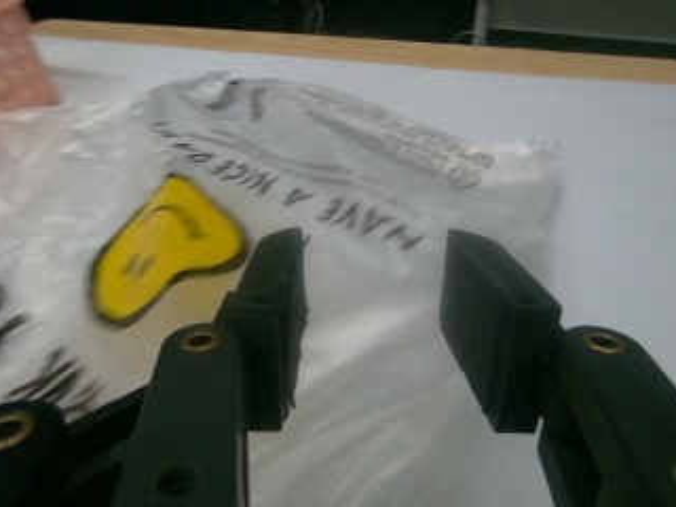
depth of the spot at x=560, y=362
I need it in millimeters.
About 68 mm.
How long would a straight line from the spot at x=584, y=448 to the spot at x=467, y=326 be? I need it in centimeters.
About 3.0 cm.
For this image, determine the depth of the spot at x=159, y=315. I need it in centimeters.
About 20.2 cm.
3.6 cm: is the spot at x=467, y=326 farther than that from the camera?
Yep.
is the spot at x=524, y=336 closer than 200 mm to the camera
Yep.
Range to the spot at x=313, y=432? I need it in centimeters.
About 16.4 cm.
